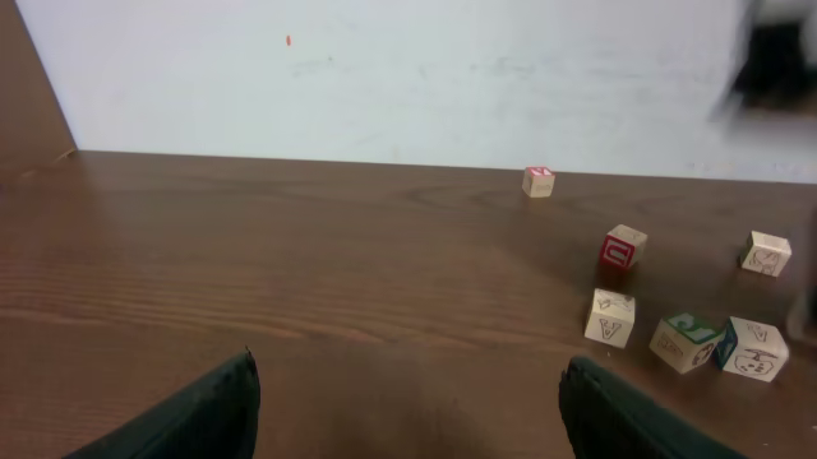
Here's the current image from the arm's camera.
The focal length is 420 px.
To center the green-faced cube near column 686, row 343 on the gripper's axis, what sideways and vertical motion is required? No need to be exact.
8 inches right, 5 inches down
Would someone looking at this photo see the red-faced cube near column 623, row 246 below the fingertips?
No
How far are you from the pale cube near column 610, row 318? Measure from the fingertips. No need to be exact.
~10 inches
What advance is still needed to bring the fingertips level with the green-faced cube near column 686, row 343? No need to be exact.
~6 inches
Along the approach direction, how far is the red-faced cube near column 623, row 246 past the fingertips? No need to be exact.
~11 inches
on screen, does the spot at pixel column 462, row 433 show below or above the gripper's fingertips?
Below
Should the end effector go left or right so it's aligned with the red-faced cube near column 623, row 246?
Right
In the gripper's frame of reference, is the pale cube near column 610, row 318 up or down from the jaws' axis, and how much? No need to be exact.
5 inches down
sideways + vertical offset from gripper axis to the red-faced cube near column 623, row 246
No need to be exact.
8 inches right, 5 inches down
